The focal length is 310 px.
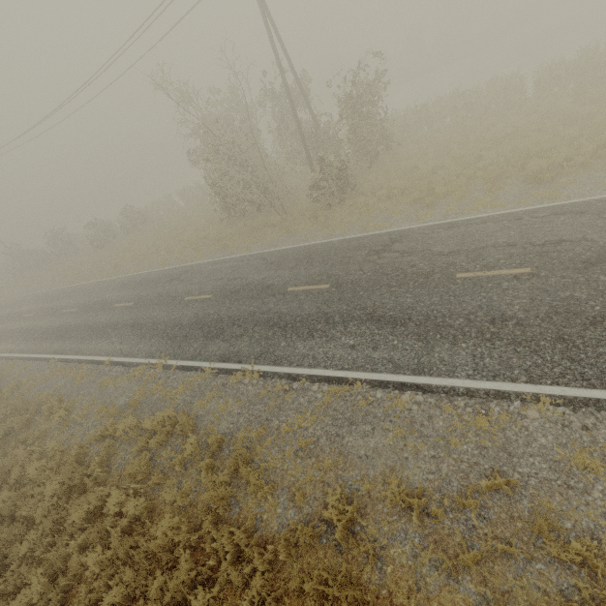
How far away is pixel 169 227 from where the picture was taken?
2696 cm

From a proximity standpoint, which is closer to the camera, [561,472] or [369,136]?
[561,472]

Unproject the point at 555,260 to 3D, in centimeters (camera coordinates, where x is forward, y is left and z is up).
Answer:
(809, -659, 111)

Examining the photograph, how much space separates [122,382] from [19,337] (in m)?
13.8

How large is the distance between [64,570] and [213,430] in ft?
14.1

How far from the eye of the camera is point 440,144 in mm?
17683

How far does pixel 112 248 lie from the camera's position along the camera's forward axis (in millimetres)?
29154

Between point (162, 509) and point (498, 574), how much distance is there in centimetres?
686

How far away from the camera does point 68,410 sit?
38.6ft

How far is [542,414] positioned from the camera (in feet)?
18.9

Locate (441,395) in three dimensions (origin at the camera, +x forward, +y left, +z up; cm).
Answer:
(673, -301, -200)

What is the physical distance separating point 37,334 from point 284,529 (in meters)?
20.7

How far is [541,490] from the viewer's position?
16.3 feet

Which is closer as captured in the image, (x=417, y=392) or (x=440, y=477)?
(x=440, y=477)

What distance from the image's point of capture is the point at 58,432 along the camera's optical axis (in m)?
11.0

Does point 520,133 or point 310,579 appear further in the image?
point 520,133

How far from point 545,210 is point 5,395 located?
23.0m

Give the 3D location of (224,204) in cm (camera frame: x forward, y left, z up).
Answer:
(1948, 496, 620)

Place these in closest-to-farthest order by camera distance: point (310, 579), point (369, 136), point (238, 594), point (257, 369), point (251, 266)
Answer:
point (310, 579) < point (238, 594) < point (257, 369) < point (251, 266) < point (369, 136)

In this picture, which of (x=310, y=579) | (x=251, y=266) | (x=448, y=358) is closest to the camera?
(x=310, y=579)

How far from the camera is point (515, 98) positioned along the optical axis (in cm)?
1814

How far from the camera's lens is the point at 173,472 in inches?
310

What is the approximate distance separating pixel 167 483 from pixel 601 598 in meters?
7.95
